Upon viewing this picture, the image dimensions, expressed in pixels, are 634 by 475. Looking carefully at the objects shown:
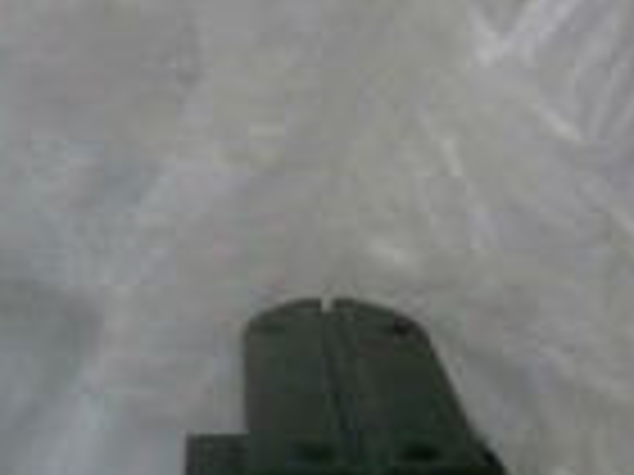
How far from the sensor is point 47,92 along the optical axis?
0.439 feet

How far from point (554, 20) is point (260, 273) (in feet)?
0.20

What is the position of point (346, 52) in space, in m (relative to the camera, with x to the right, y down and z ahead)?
(0.004, -0.025, 0.136)

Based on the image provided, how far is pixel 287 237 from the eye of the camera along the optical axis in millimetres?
124

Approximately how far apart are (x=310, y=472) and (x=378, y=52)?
2.97 inches

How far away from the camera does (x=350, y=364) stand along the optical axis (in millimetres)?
96

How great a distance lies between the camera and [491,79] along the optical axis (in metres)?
0.14

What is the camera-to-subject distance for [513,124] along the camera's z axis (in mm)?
133

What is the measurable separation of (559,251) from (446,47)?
0.114 feet

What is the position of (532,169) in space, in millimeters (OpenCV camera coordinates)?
(27, -8, 129)

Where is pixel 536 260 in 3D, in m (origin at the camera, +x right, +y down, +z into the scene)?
(0.027, 0.003, 0.124)

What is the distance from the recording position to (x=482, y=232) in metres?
0.13

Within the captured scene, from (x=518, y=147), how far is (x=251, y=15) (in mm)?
40

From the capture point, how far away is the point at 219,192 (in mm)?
123

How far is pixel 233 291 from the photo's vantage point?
0.392 feet

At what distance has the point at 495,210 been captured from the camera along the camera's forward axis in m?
0.13
